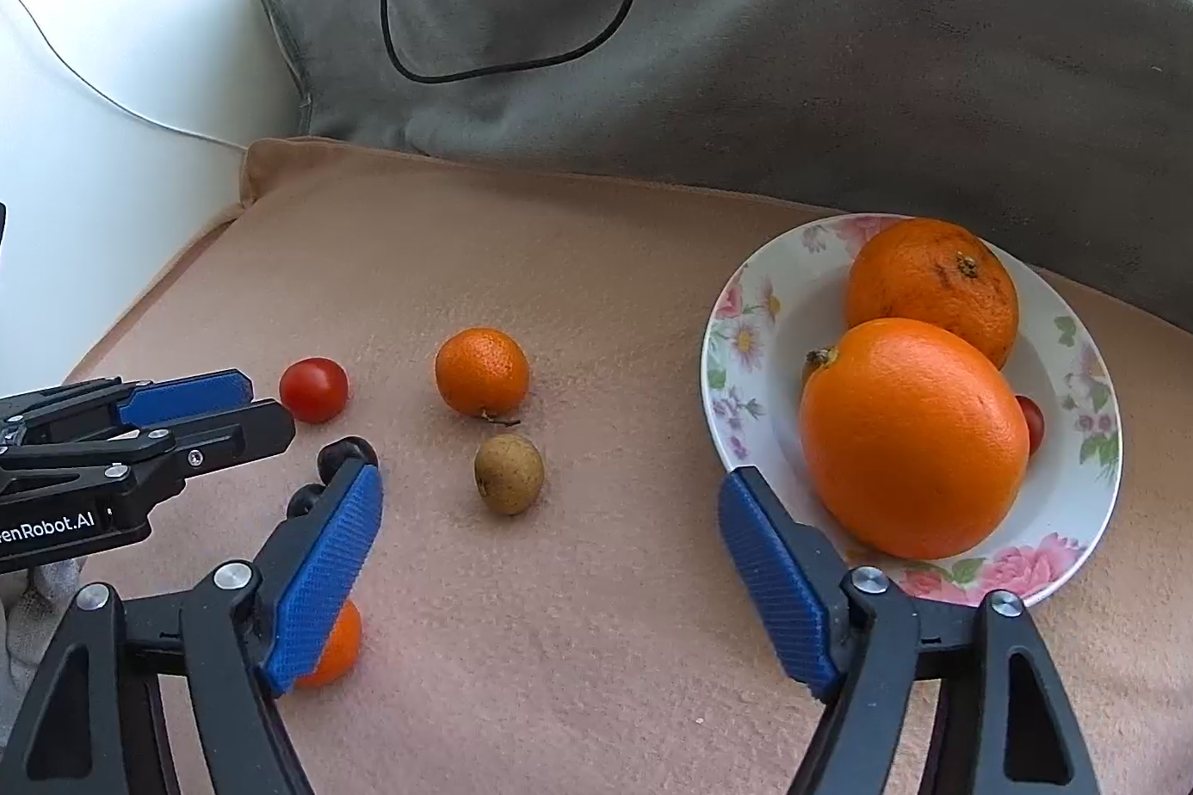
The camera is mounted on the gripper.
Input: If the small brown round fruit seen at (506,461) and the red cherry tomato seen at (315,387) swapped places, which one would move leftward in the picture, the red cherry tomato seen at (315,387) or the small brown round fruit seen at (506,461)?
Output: the small brown round fruit
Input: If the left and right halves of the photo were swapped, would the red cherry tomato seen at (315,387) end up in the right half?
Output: yes
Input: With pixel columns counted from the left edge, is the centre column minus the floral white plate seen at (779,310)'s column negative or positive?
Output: negative
